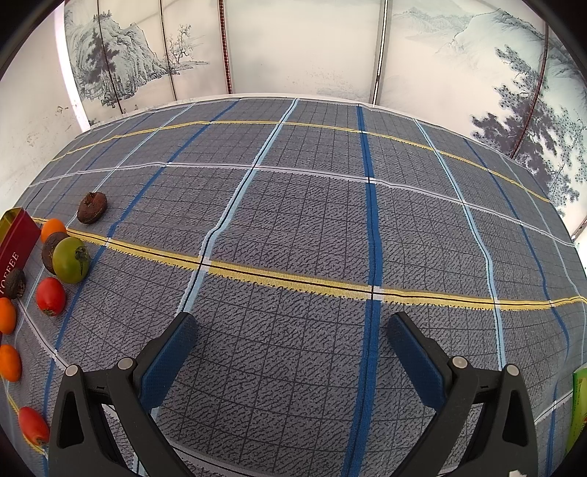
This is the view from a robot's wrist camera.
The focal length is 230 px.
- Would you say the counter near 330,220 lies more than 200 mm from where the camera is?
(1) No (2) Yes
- 1
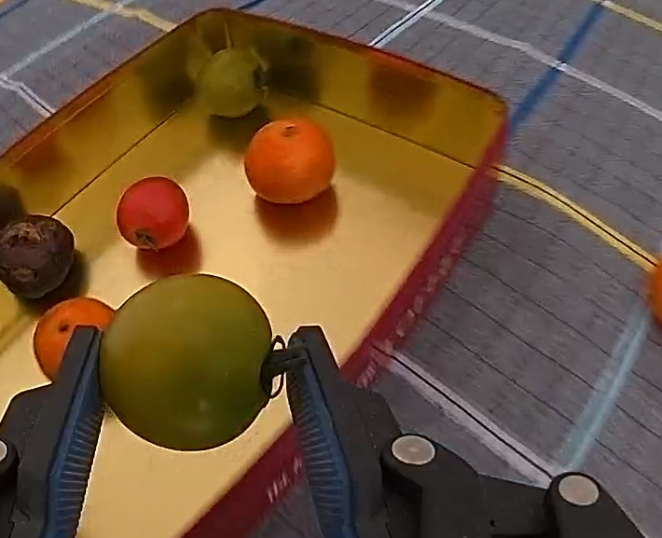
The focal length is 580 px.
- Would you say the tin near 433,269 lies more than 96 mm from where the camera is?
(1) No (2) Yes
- 2
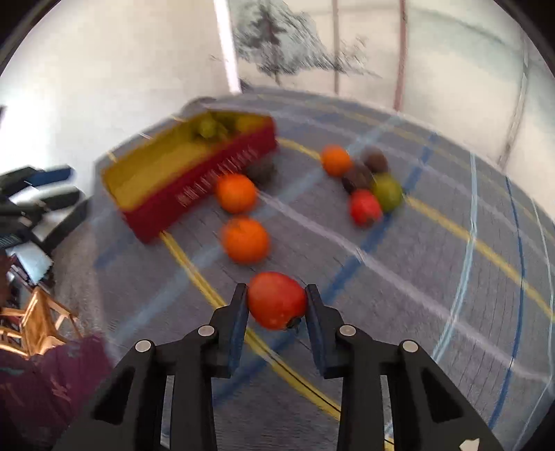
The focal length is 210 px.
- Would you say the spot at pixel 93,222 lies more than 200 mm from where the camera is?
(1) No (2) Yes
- 2
